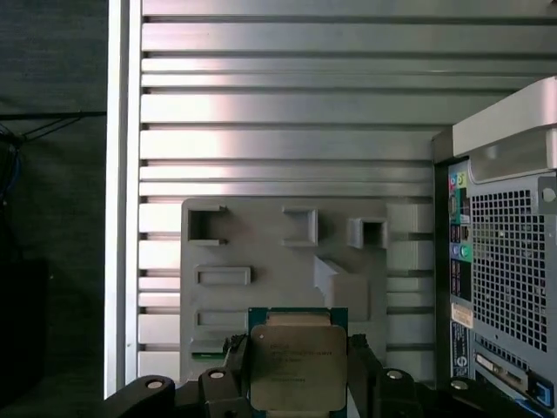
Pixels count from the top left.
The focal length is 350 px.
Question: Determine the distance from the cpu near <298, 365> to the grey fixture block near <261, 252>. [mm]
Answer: 218 mm.

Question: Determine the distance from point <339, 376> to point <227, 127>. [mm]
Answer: 292 mm.

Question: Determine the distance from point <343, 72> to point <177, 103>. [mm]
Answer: 184 mm.

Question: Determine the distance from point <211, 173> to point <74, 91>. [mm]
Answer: 1159 mm.

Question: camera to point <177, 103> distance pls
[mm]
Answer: 377 mm.

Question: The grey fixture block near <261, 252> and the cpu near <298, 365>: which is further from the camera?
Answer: The grey fixture block.

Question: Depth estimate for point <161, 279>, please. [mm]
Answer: 373 mm.

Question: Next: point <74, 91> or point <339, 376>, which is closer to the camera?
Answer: Point <339, 376>.

